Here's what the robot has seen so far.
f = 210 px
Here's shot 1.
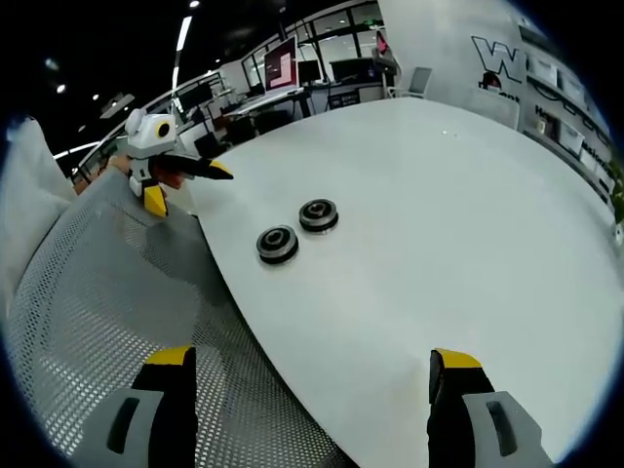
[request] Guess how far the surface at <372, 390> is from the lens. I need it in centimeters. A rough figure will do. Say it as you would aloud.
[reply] Twelve centimetres
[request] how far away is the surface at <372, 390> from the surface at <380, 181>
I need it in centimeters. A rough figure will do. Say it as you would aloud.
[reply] Twenty-six centimetres
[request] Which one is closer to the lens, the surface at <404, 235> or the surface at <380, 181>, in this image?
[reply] The surface at <404, 235>
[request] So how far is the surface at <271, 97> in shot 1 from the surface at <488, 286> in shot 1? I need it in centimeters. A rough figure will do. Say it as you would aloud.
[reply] Seventy-eight centimetres
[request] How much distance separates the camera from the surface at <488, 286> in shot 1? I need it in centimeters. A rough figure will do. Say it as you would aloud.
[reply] Fourteen centimetres
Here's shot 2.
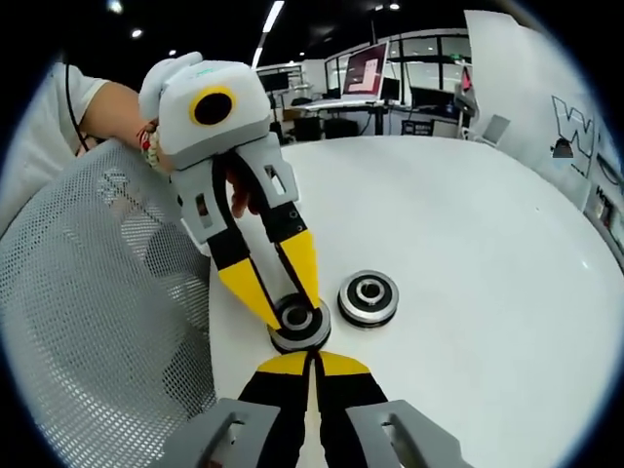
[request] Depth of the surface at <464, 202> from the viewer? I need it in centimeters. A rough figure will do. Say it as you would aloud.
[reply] Twenty-five centimetres
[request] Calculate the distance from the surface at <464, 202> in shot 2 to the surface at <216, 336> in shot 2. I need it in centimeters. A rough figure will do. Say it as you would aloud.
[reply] Thirty-six centimetres
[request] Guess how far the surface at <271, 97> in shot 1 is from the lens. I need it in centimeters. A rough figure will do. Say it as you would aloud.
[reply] Fifty-eight centimetres
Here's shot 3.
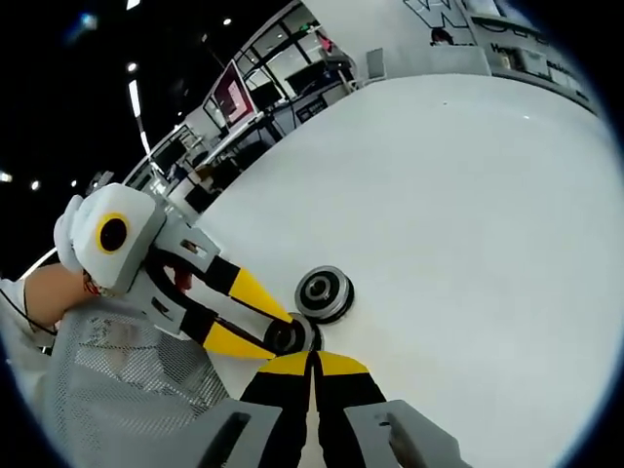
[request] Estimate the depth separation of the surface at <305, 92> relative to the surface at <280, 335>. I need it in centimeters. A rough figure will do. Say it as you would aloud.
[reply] One hundred sixty centimetres
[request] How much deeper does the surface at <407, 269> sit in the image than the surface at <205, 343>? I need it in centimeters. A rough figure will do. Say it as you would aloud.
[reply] Three centimetres
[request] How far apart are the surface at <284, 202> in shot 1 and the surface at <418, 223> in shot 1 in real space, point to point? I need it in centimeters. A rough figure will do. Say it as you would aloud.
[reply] Eighteen centimetres
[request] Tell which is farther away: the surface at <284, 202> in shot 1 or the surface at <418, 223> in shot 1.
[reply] The surface at <284, 202> in shot 1
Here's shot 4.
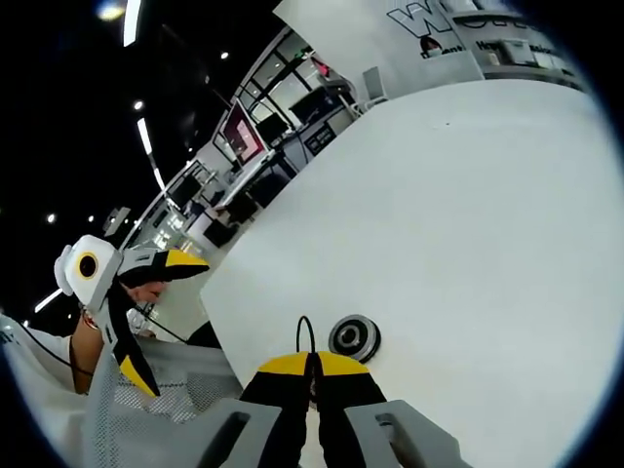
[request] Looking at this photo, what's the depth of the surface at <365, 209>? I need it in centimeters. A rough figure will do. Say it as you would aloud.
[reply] Thirty centimetres
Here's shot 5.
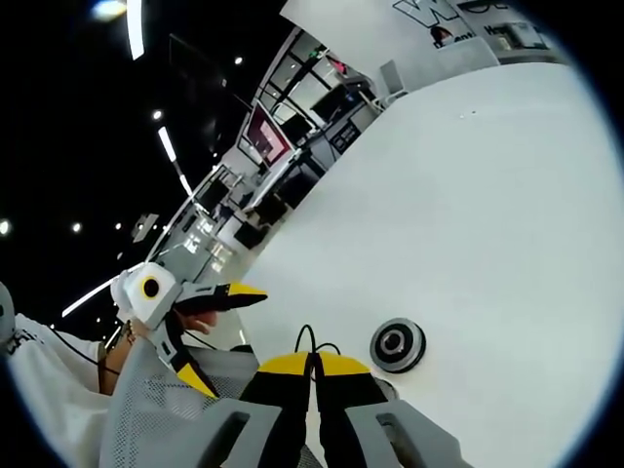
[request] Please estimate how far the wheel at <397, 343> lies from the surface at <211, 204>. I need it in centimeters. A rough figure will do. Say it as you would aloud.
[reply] Three hundred fifty-one centimetres
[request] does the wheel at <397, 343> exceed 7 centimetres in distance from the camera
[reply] Yes
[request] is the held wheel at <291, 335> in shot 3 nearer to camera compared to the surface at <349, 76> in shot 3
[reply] Yes
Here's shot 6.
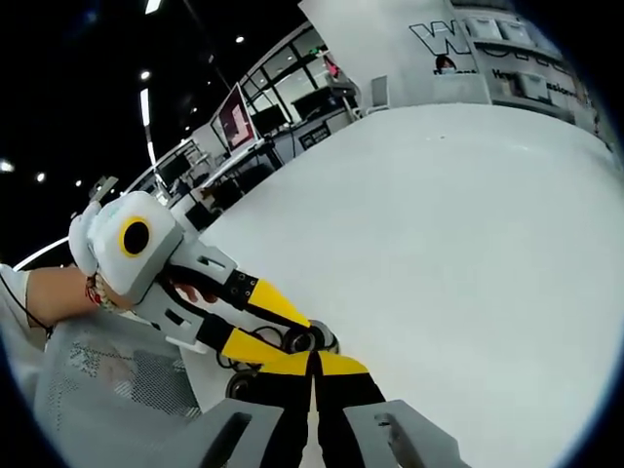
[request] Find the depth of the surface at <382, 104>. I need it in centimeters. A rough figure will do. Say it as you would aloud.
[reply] One hundred sixty-five centimetres
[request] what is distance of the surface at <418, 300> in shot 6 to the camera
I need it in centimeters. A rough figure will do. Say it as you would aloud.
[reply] Fourteen centimetres
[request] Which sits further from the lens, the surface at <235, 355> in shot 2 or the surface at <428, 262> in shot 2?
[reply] The surface at <428, 262> in shot 2
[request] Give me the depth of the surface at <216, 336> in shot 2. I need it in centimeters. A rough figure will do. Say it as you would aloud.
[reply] Fourteen centimetres
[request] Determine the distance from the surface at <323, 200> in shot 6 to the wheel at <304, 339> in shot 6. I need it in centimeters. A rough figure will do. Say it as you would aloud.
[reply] Twenty-four centimetres
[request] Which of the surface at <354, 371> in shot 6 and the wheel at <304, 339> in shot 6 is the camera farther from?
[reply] The wheel at <304, 339> in shot 6
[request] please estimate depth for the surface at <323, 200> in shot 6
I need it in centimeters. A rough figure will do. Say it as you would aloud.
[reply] Thirty-three centimetres
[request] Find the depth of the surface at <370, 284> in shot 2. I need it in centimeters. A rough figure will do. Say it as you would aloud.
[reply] Fourteen centimetres
